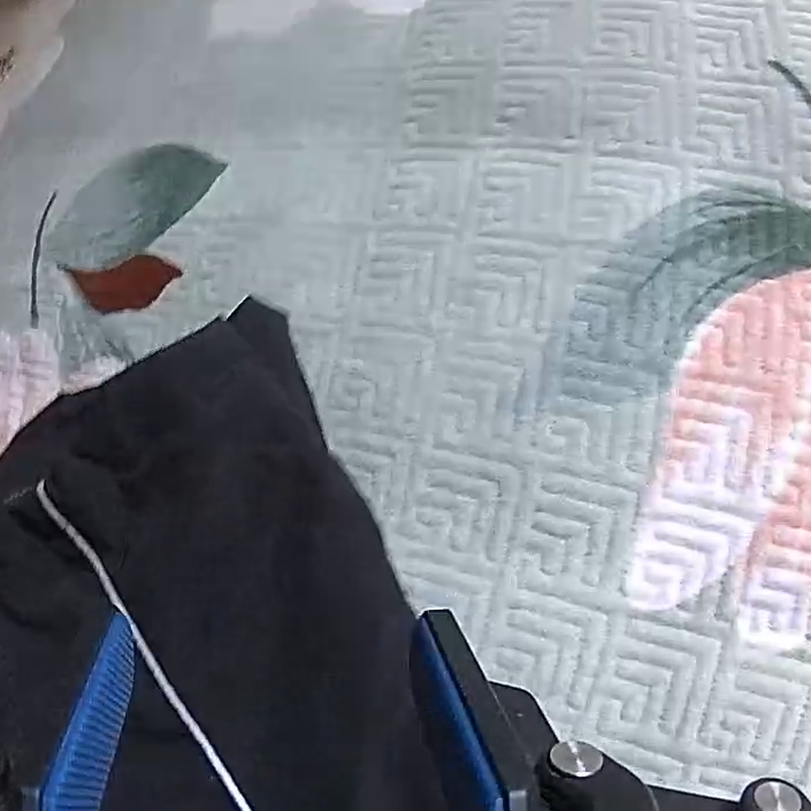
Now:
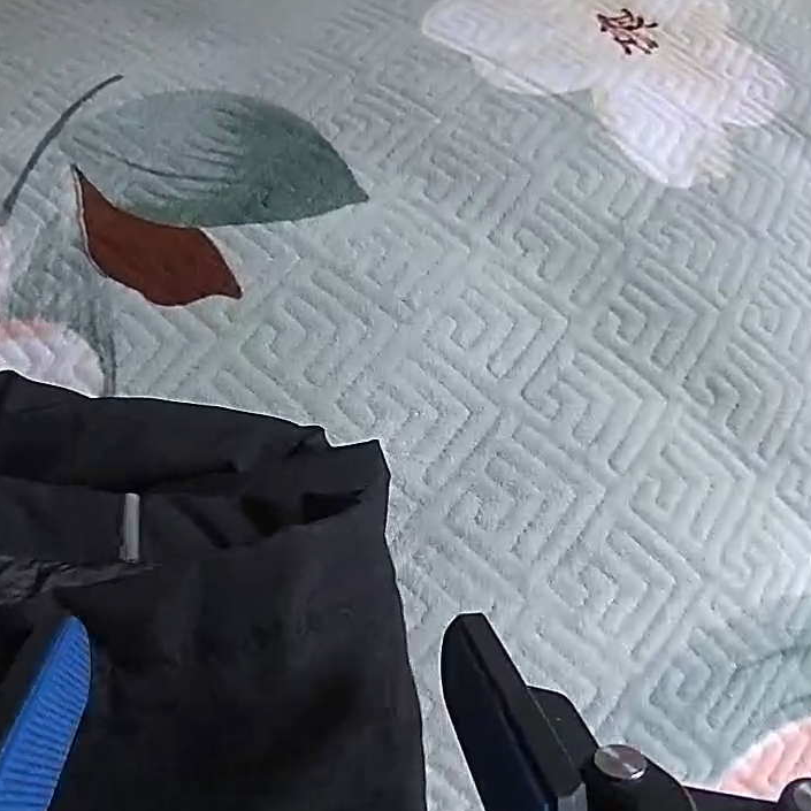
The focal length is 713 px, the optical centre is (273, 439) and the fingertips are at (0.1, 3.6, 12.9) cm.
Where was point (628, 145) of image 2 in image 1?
[373, 6]
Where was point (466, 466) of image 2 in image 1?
[357, 282]
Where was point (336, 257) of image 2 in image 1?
[223, 212]
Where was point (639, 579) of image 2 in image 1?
[510, 277]
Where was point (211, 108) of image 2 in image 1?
[116, 175]
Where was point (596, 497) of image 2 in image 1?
[450, 244]
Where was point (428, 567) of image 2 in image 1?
[363, 356]
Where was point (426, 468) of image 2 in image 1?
[334, 299]
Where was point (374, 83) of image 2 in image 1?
[199, 90]
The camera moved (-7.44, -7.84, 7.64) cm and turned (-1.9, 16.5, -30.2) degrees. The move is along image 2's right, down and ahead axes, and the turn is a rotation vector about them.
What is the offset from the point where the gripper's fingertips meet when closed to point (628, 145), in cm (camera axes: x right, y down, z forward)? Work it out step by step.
Same point in image 1: (373, 6)
Lens distortion: noticeable, but triangulation still works here
Corrected for the turn = (373, 6) rotated by (1.9, -16.5, 30.2) degrees = (382, 48)
Disparity in x = 382 - 628 = -246 px
Pixels from centre = 382 - 273 = 109 px
Depth = (focal length · move right - pixels from centre · move ahead) / disparity = (713 · (-7.44) - 109 · 7.64) / (-246) = (-5304.72 - 832.76) / (-246) = -6137.48 / (-246) = 24.9 cm
Right of the camera ≈ 14.6 cm
Down from the camera ≈ -12.1 cm
From the fingertips = (right, down, depth) - fingertips = (14.6, -12.1, 24.9) - (0.1, 3.6, 12.9) = (14.5, -15.7, 12.0) cm
If I closed now, would that point be between the fingertips? no
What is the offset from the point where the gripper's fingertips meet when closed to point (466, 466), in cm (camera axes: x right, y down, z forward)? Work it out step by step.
Same point in image 1: (357, 282)
Lens distortion: small
Corrected for the turn = (357, 282) rotated by (1.9, -16.5, 30.2) degrees = (234, 270)
Disparity in x = 234 - 466 = -232 px
Pixels from centre = 234 - 273 = -39 px
Depth = (focal length · move right - pixels from centre · move ahead) / disparity = (713 · (-7.44) - (-39) · 7.64) / (-232) = (-5304.72 - (-297.96)) / (-232) = -5006.76 / (-232) = 21.6 cm
Right of the camera ≈ 6.0 cm
Down from the camera ≈ 0.8 cm
From the fingertips = (right, down, depth) - fingertips = (6.0, 0.8, 21.6) - (0.1, 3.6, 12.9) = (5.9, -2.8, 8.7) cm
If I closed now, would that point be between the fingertips? no
